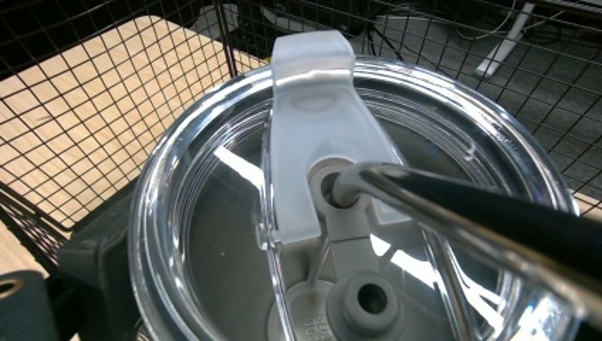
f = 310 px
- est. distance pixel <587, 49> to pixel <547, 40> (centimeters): 20
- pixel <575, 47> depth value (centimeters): 154
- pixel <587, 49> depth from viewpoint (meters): 1.53
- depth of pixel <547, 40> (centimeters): 153
